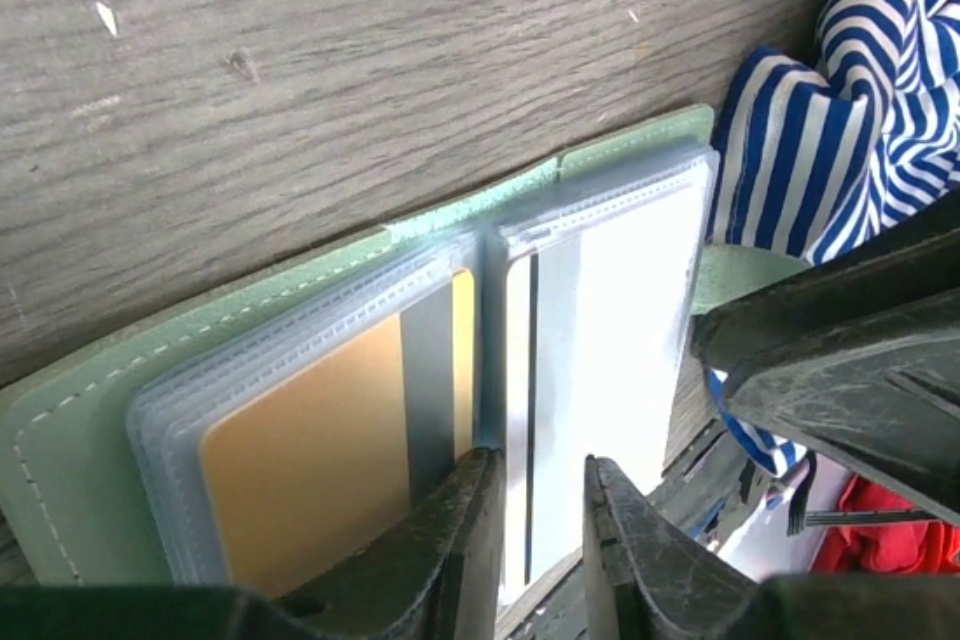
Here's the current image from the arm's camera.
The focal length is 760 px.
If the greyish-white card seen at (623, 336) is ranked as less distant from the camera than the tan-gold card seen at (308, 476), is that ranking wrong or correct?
wrong
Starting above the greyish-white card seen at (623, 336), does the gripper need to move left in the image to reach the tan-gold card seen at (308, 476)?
yes
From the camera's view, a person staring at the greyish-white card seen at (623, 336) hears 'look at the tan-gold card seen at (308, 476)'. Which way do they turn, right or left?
left
